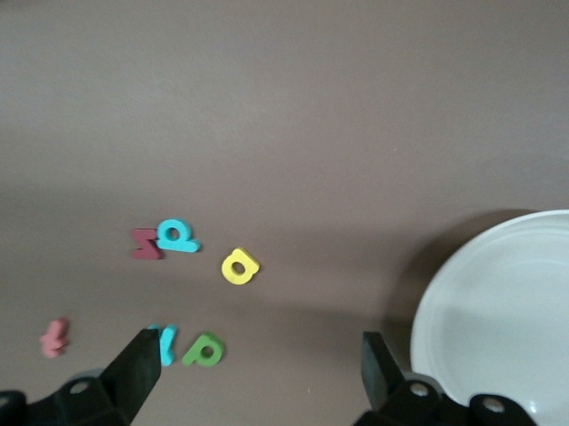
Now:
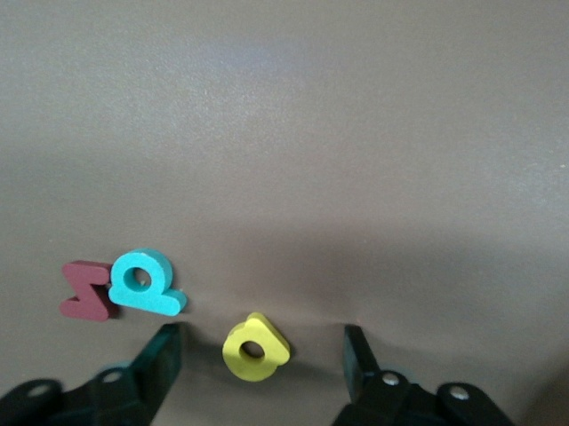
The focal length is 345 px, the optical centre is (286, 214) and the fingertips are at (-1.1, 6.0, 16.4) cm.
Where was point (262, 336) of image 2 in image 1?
[242, 258]
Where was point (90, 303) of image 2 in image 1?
[147, 250]
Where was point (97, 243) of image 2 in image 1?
[148, 217]
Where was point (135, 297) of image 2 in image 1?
[171, 244]
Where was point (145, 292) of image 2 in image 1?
[177, 241]
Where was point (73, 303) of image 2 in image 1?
[137, 251]
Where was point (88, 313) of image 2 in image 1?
[146, 256]
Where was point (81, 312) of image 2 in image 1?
[142, 256]
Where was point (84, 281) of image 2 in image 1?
[142, 238]
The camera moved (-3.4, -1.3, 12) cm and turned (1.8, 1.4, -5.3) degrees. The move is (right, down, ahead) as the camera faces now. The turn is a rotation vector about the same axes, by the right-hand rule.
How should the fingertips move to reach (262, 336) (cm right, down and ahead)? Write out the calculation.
In image 1: (242, 258)
Lens distortion: small
Corrected for the turn = (242, 258) rotated by (-1.8, -1.4, 5.3) degrees = (229, 265)
Shift in y = 265 - 336 = -71 px
Pixels from centre = 265 - 214 = 51 px
Depth = (focal length * move down - pixels from centre * move ahead) / shift = (345 * (-1.3) - 51 * 12) / (-71) = (-448.5 - 612) / (-71) = -1060.5 / (-71) = 14.9 cm
Right of the camera = (x - centre x) * depth / focal length = (262 - 286) * 14.9 / 345 = -1.0 cm
Down from the camera = (y - centre y) * depth / focal length = (336 - 214) * 14.9 / 345 = 5.3 cm
From the fingertips = (right, down, depth) - fingertips = (-1.0, 5.3, 14.9) - (-1.1, 6.0, 16.4) = (0.1, -0.7, -1.5) cm
If I closed now, would that point be between the fingertips? yes
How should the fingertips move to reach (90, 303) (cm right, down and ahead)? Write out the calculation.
In image 1: (147, 250)
Lens distortion: small
Corrected for the turn = (147, 250) rotated by (-1.8, -1.4, 5.3) degrees = (133, 248)
Shift in y = 248 - 303 = -55 px
Pixels from centre = 248 - 214 = 34 px
Depth = (focal length * move down - pixels from centre * move ahead) / shift = (345 * (-1.3) - 34 * 12) / (-55) = (-448.5 - 408) / (-55) = -856.5 / (-55) = 15.6 cm
Right of the camera ~ -9.0 cm
Down from the camera ~ 4.1 cm
From the fingertips = (right, down, depth) - fingertips = (-9.0, 4.1, 15.6) - (-1.1, 6.0, 16.4) = (-7.9, -1.9, -0.8) cm
If I closed now, would that point be between the fingertips? no
